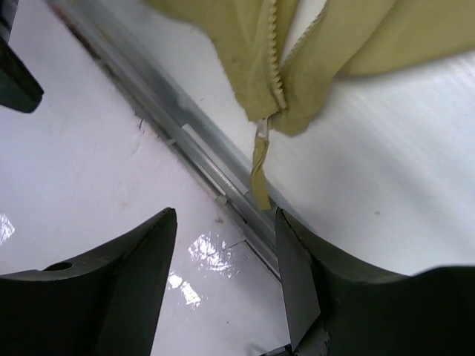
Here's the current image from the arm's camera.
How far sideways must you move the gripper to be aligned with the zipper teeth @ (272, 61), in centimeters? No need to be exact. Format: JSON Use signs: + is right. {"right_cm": 2}
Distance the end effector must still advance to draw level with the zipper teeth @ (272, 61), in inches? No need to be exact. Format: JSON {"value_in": 2}
